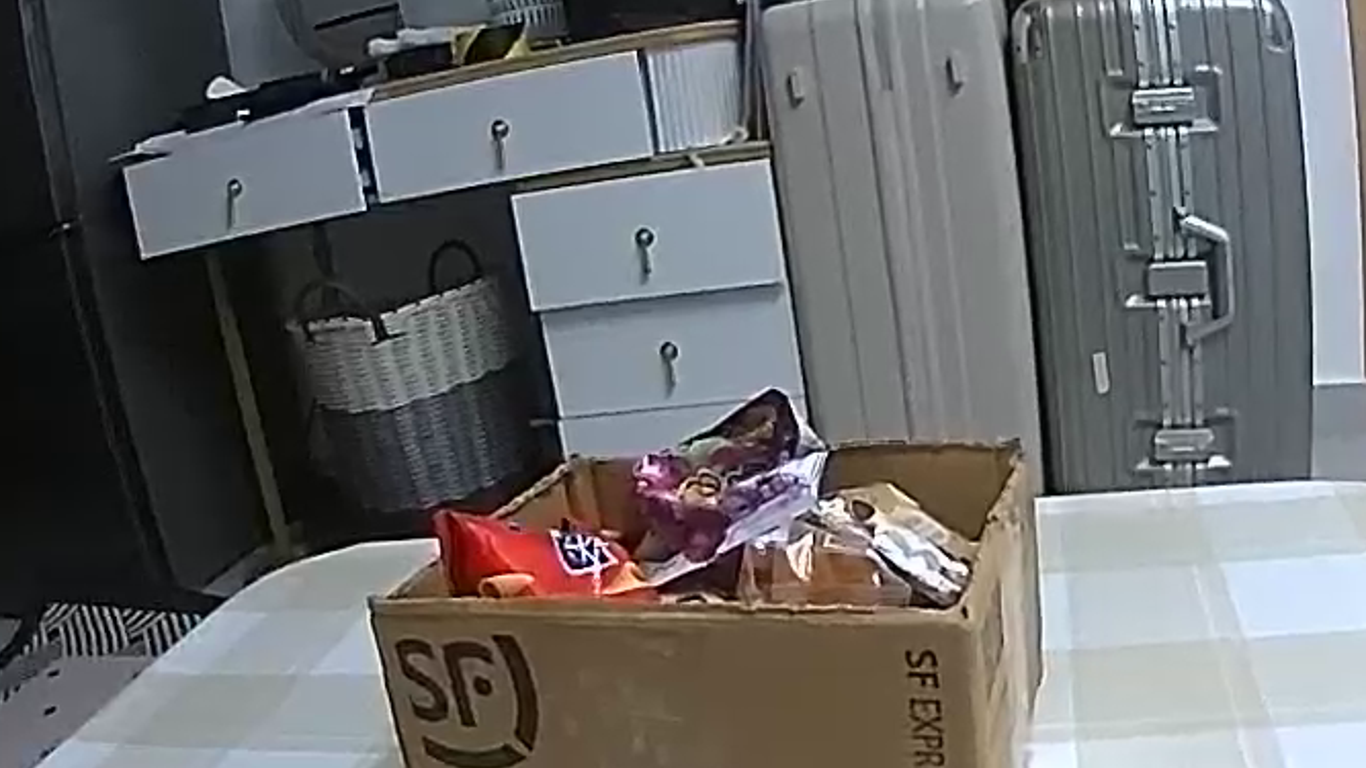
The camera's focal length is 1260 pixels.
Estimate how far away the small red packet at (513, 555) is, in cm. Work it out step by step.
Physical size ≈ 6.7 cm
Edges: (441, 551), (633, 563)
Size in the image = √((633 - 441)² + (563 - 551)²) = 192 px
Distance = focal length × physical size / size in the image = 1260 × 6.7 / 192 = 44.0 cm
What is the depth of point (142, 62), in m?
2.024
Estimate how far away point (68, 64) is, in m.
1.851
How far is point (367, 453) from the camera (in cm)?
202.9
